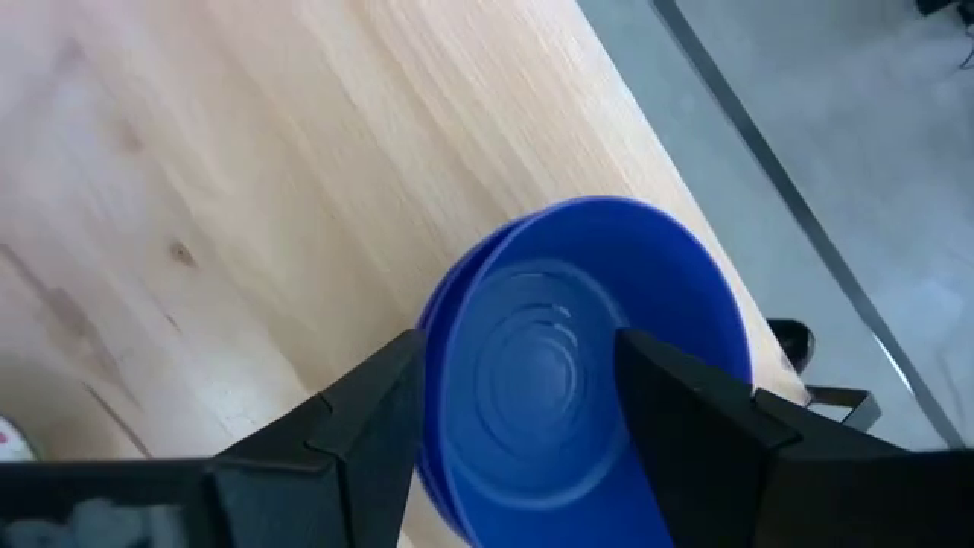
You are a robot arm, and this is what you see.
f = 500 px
Query: Does the top blue bowl near (597, 268) appear on the right-hand side relative to the gripper?
Result: yes
